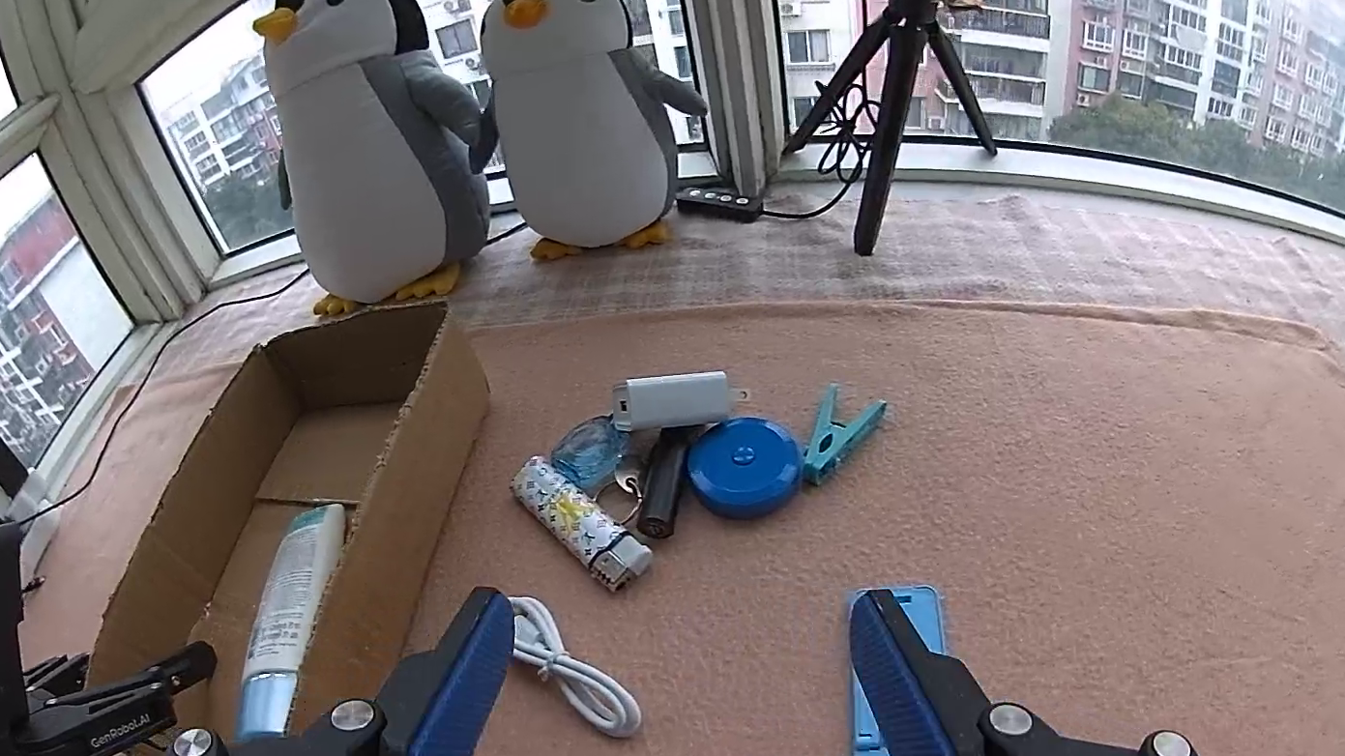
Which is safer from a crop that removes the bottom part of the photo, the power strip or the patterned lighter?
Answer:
the power strip
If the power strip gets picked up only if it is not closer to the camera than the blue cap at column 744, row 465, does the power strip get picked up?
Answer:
yes
